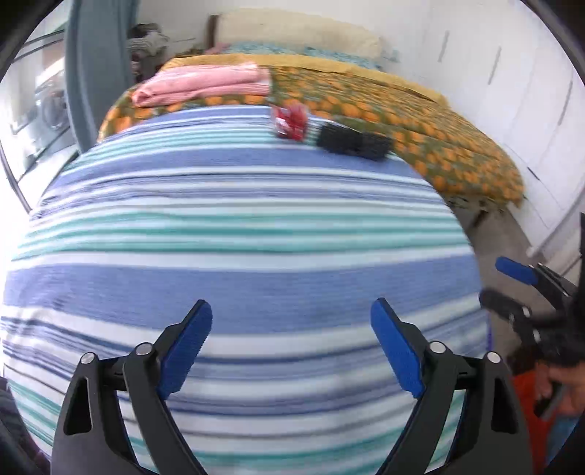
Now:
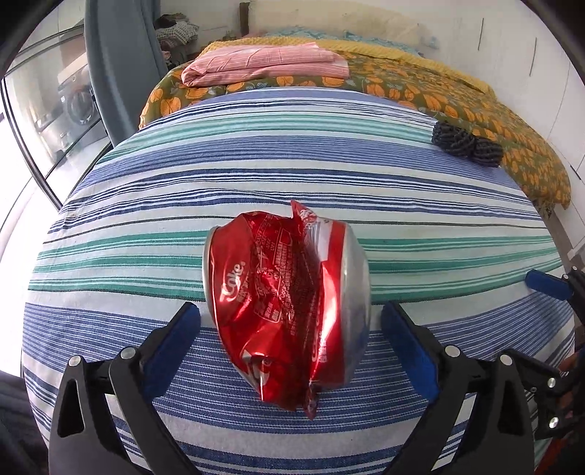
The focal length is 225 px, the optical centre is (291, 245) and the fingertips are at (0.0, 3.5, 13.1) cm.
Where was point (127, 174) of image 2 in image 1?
[82, 180]
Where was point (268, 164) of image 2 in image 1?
[172, 172]
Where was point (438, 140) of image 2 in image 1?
[319, 141]
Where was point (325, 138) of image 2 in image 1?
[221, 149]
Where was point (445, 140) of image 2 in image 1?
[326, 140]
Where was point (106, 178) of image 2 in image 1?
[68, 183]
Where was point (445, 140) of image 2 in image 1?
[326, 141]
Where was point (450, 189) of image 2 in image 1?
[314, 179]
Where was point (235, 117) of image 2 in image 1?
[161, 136]
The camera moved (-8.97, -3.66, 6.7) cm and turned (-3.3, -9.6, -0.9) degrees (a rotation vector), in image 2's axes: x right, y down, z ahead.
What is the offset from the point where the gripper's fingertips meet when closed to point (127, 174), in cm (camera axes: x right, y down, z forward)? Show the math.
Same point in image 1: (82, 180)
Lens distortion: too large to triangulate
Depth by eye: about 19.2 cm
Right of the camera: about -18.3 cm
Down from the camera: about -7.9 cm
From the fingertips = (right, down, depth) - fingertips = (-18.3, -7.9, 19.2) - (0.0, 3.5, 13.1) = (-18.3, -11.4, 6.1) cm
Would the fingertips close on that exact spot? no
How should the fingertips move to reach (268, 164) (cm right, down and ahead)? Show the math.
Same point in image 1: (172, 172)
Lens distortion: too large to triangulate
Depth by eye: about 18.9 cm
Right of the camera: about -2.0 cm
Down from the camera: about -7.1 cm
From the fingertips = (right, down, depth) - fingertips = (-2.0, -7.1, 18.9) - (0.0, 3.5, 13.1) = (-2.0, -10.6, 5.8) cm
Would the fingertips close on that exact spot? no
